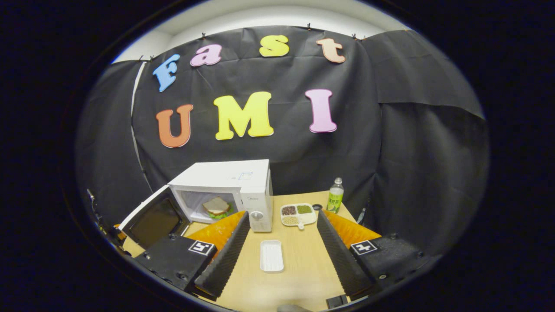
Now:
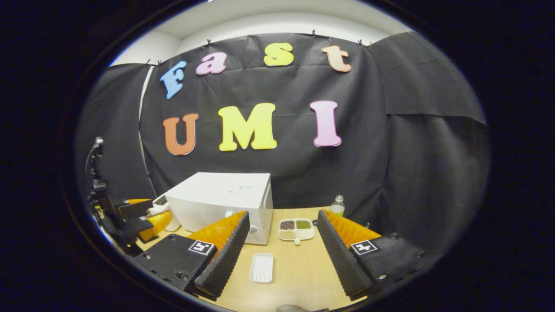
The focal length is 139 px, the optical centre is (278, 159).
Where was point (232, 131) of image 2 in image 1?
[228, 119]
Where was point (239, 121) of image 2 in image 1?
[236, 109]
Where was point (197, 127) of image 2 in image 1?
[191, 117]
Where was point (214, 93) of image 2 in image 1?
[209, 83]
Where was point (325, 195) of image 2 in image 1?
[323, 179]
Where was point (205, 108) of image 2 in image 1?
[200, 98]
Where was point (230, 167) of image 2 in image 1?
[227, 157]
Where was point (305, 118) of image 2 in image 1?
[300, 105]
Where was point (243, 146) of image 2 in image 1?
[240, 134]
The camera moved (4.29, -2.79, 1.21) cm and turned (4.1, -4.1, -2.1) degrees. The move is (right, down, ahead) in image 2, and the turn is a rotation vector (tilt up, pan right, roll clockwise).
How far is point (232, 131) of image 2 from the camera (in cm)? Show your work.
Same point in image 1: (228, 119)
Lens distortion: too large to triangulate
Estimated depth ~ 79.6 cm
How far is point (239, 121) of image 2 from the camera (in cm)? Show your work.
Same point in image 1: (236, 109)
Lens distortion: too large to triangulate
Estimated depth ~ 78.4 cm
